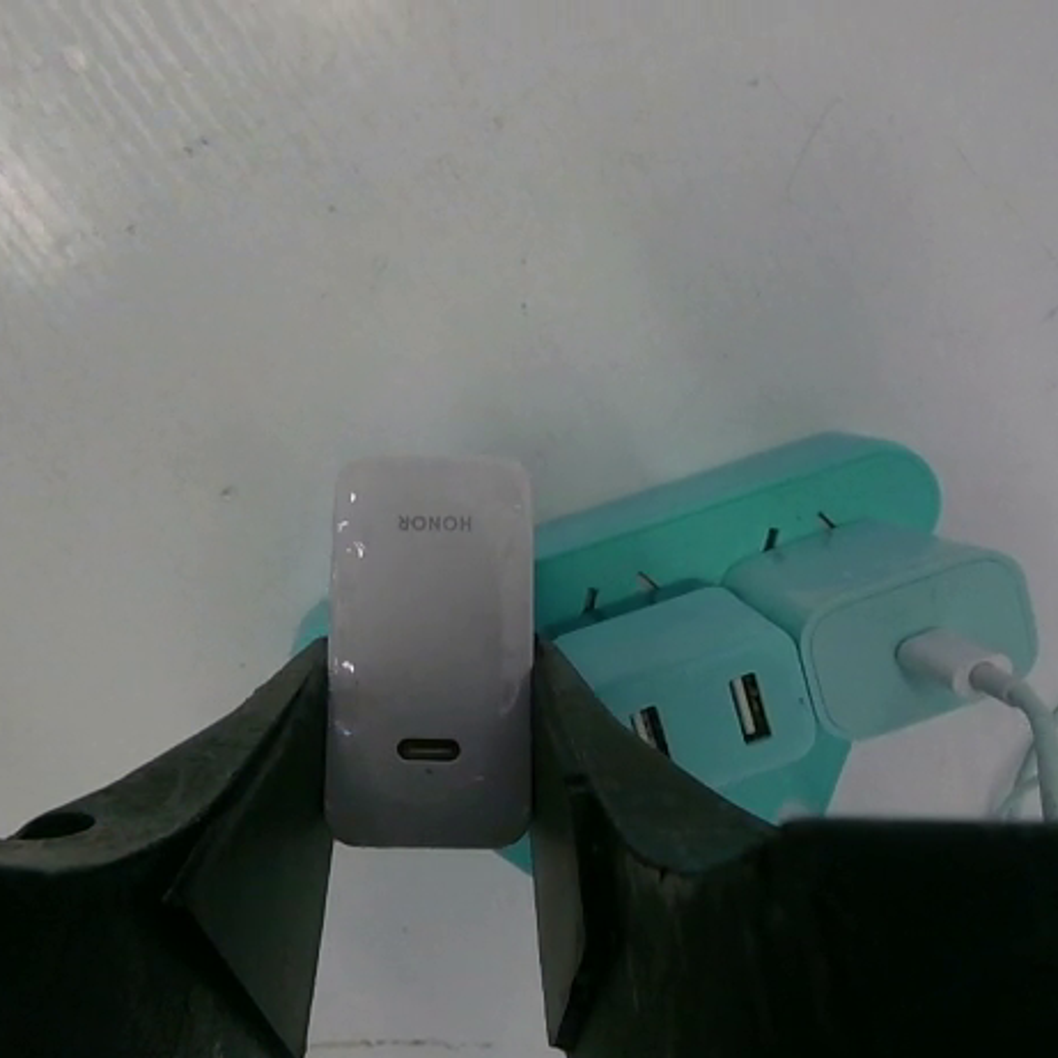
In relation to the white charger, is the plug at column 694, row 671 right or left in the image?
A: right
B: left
A
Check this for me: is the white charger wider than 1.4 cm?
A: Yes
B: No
A
